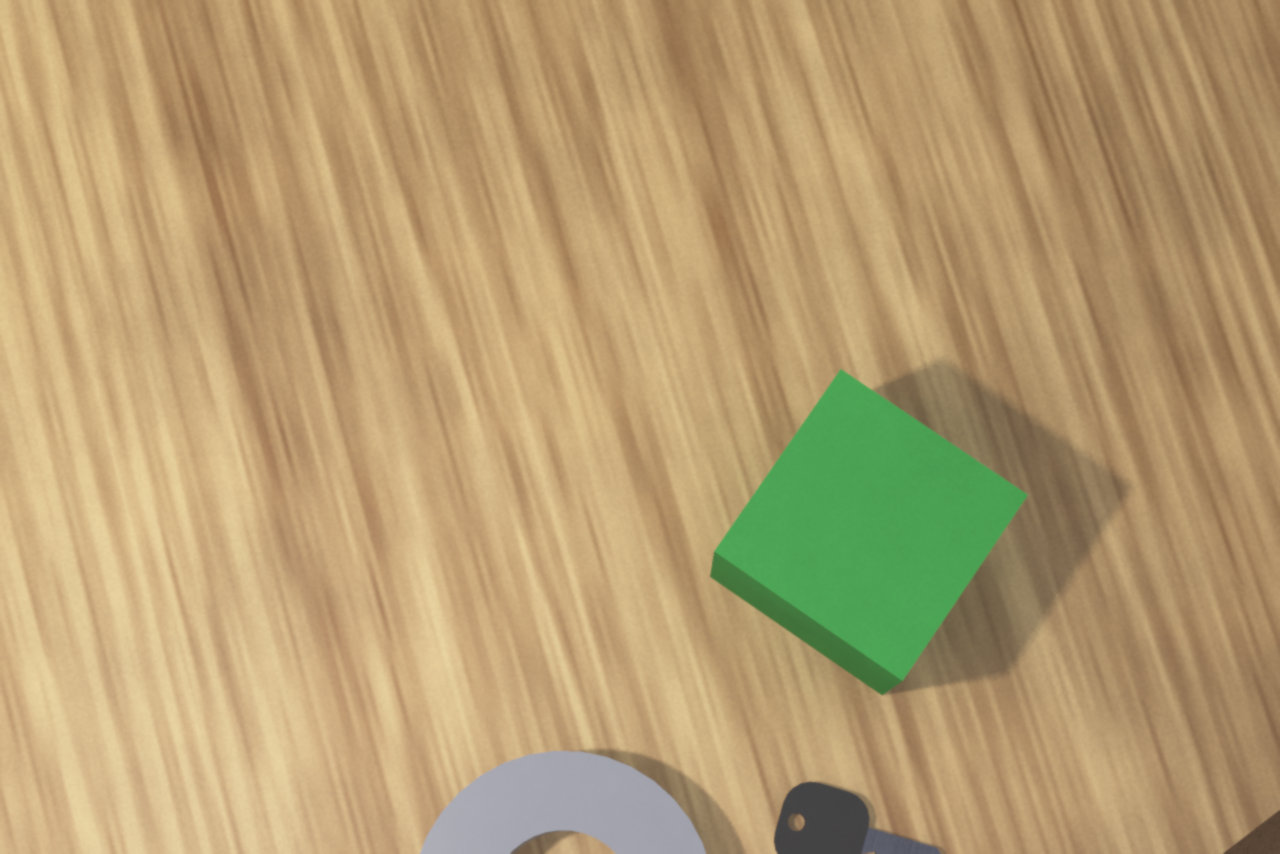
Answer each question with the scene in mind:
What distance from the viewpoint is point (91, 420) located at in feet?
1.82

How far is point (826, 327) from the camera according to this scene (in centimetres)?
55.8

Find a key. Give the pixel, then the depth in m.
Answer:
(835,825), 0.534 m

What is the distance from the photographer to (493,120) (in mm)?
568

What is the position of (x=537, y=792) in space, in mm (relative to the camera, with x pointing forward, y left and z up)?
(521, 23, -80)

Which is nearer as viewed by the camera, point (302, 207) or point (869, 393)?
point (869, 393)

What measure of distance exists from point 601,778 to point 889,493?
9.0cm

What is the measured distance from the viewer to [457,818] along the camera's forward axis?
52.0cm

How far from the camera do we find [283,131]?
0.57 metres

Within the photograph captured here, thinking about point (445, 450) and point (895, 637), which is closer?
point (895, 637)

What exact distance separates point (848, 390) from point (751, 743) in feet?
0.29

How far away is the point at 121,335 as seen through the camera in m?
0.56

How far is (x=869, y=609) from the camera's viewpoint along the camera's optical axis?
498mm

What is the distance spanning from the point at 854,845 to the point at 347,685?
121mm

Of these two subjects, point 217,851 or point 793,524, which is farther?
point 217,851

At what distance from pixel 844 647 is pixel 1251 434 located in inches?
4.64

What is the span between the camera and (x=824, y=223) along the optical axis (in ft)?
1.84

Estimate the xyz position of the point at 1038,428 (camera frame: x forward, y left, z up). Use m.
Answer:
(0.553, -0.093, 0.000)
